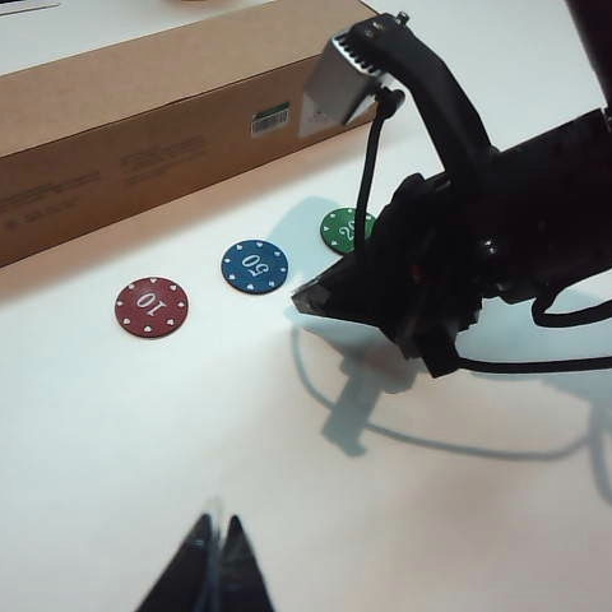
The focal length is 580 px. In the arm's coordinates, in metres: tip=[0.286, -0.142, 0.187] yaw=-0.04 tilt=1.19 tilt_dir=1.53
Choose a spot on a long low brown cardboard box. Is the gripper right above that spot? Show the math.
Long low brown cardboard box: at (96, 140)
Where the gripper would land: below the picture
Offset right in the picture ≈ -0.083 m
Offset up in the picture ≈ 0.221 m
Picture right, in the arm's axes = (cos(yaw), sin(yaw)) = (cos(-0.04), sin(-0.04)) = (0.999, -0.040)
Picture up, in the arm's axes = (-sin(yaw), cos(yaw)) = (0.040, 0.999)
Move = offset right · picture right + offset up · picture up = -0.083 · (0.999, -0.040) + 0.221 · (0.040, 0.999) = (-0.074, 0.224) m
Target = tip + move = (0.286, -0.142) + (-0.074, 0.224) = (0.212, 0.082) m
Distance to move = √((-0.074)² + 0.224²) = 0.236 m
Lined up (within 0.02 m)? 0.236 ≥ 0.02, so no
